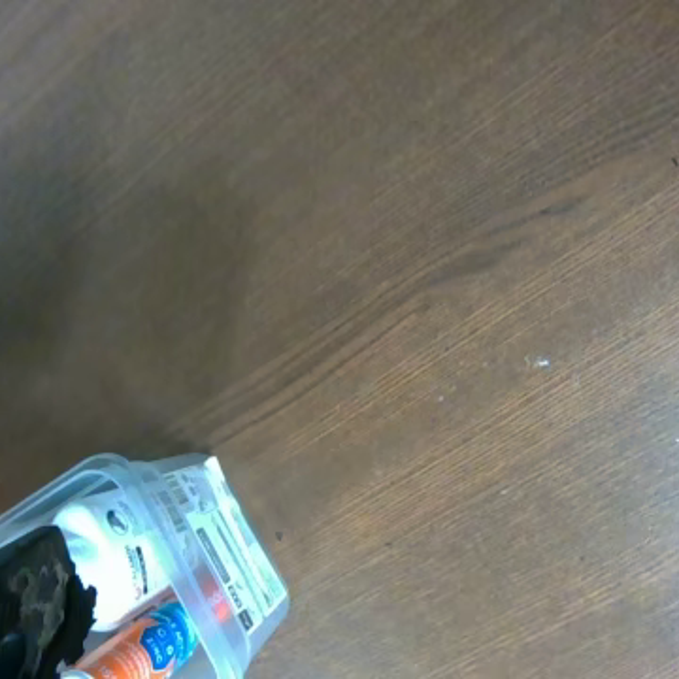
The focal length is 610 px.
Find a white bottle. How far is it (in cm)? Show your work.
Pixel: (112, 553)
Edges: (91, 497), (135, 615)
Apparent size = √((135 - 91)² + (615 - 497)²) = 126 px
Physical size ≈ 6.0 cm
Distance from the camera = focal length × physical size / apparent size = 610 × 6.0 / 126 = 29.0 cm
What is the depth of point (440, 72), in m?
0.35
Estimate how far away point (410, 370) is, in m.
0.35
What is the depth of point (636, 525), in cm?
31.6
